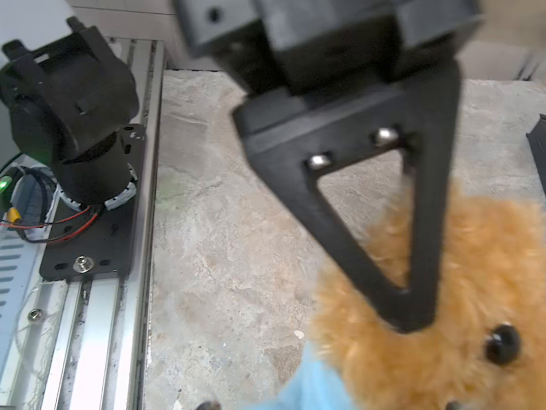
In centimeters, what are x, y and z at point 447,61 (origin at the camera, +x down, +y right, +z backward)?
(-3.8, 4.9, -9.2)

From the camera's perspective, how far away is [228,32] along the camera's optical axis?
0.080m

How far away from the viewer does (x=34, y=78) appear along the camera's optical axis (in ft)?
0.859

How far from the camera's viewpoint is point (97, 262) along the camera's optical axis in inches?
13.37

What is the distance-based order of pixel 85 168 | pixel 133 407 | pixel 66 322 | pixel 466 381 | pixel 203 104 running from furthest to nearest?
pixel 203 104 > pixel 85 168 > pixel 66 322 > pixel 133 407 > pixel 466 381

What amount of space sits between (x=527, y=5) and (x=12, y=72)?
0.955 ft

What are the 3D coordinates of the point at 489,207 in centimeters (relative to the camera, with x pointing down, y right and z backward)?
(0.1, 8.0, -11.5)

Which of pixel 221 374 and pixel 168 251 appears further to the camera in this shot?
pixel 168 251

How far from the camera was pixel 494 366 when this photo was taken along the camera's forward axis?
96 millimetres

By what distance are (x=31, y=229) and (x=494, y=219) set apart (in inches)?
15.29

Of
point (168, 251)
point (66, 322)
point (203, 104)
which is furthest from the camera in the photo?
point (203, 104)

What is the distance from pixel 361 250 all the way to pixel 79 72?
26.9cm

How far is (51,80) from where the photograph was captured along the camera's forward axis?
0.274 metres

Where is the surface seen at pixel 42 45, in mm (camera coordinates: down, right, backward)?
(-98, -149, -260)

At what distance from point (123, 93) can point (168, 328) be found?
190 millimetres

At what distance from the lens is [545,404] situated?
0.287 feet

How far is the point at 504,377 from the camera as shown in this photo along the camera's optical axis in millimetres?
94

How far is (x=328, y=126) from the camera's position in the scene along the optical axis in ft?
0.332

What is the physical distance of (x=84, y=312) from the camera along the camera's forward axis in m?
0.327

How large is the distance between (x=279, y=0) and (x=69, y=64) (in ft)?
0.856

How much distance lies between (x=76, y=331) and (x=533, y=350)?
33.4 centimetres

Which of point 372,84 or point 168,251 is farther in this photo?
point 168,251

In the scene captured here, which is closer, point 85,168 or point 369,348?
point 369,348
